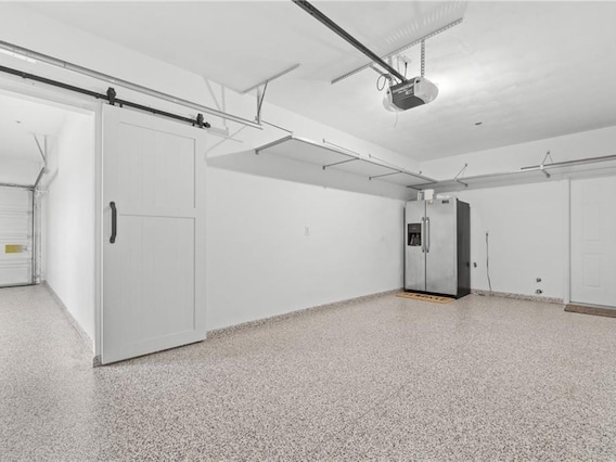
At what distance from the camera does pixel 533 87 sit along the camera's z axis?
371 centimetres

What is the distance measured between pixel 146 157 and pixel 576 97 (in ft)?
16.5

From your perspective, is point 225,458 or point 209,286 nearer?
point 225,458

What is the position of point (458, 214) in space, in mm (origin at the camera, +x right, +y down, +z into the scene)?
(2793, -315, 5967)

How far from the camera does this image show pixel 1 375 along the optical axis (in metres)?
2.40

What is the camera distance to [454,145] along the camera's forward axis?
19.4 ft

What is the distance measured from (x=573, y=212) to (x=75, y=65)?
7.11 meters

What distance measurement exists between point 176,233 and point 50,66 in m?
1.65

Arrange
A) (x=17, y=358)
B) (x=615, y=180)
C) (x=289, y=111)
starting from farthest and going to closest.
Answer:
(x=615, y=180)
(x=289, y=111)
(x=17, y=358)

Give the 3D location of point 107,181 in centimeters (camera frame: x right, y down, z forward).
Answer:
(-174, -43, 264)

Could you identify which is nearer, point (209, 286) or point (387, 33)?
point (387, 33)

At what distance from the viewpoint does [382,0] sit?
2.27 meters

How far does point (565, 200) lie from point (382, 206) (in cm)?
300

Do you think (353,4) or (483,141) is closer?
(353,4)

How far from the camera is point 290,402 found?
2075 mm

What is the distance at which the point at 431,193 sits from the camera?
240 inches

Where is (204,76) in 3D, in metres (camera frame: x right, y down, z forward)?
(-1.13, -1.68, 3.35)

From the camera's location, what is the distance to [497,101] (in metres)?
4.08

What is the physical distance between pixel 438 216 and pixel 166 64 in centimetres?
510

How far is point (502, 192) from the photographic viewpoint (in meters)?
6.12

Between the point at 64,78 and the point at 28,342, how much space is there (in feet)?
8.88

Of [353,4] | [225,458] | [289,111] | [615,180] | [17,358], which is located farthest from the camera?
[615,180]

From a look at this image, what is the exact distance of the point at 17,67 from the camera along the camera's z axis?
88.3 inches
